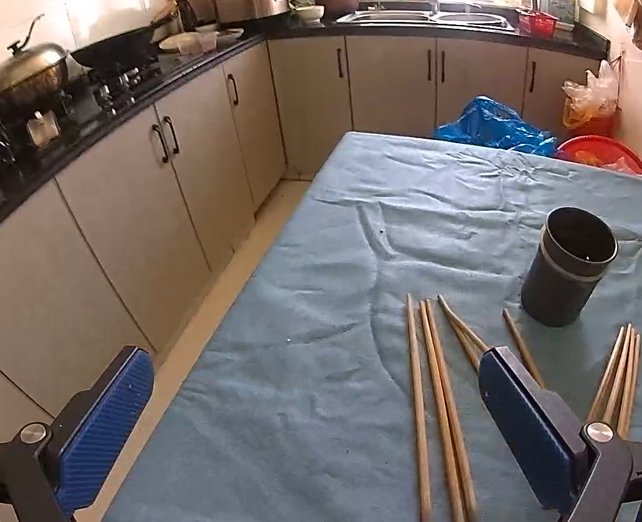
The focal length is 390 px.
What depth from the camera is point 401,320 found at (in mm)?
382

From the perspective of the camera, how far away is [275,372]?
349mm

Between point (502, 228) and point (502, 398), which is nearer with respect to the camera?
point (502, 398)

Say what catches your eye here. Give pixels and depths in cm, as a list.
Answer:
- blue bag (497, 128): 87.6 cm
- holder (567, 265): 29.6 cm
- chopsticks (444, 408): 30.2 cm

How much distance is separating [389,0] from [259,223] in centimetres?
131.2

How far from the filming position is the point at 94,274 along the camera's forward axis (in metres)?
0.868

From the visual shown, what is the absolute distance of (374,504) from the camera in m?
0.251

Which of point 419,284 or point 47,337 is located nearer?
point 419,284

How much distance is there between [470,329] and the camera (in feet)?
1.158

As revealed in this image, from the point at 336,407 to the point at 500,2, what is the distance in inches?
79.02

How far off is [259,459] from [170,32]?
1.853m

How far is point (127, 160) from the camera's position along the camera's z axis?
91.1cm

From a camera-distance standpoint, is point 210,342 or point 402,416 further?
point 210,342

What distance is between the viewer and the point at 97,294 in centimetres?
88.7

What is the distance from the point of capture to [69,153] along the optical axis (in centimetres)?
72.7

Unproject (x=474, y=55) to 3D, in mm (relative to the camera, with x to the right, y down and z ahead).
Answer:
(598, -783, 1242)

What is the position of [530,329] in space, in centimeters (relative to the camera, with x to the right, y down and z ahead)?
(21.6, 7.4, 35.2)

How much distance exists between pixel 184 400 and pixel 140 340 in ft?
2.870
